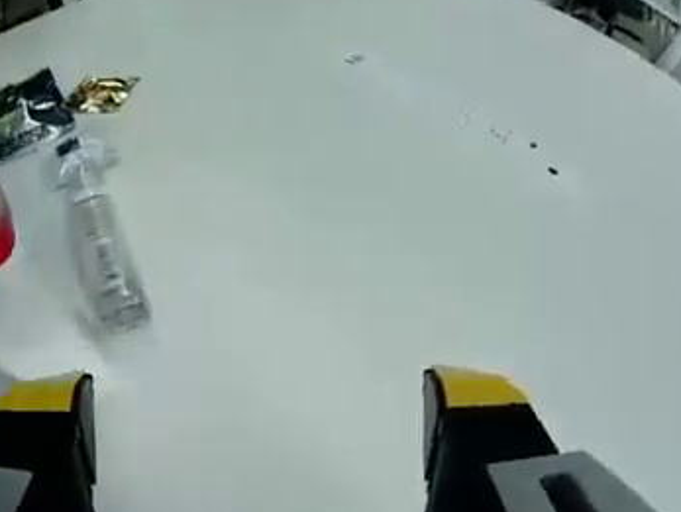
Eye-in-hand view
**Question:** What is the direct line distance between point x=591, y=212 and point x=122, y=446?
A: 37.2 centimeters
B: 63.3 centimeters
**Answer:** A

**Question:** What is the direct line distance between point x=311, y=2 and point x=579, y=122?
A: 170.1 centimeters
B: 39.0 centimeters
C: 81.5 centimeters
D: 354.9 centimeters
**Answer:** B

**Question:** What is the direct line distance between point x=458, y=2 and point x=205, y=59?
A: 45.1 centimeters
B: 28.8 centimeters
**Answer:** A

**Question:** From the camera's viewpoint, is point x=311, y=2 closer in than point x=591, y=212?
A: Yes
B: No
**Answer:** B

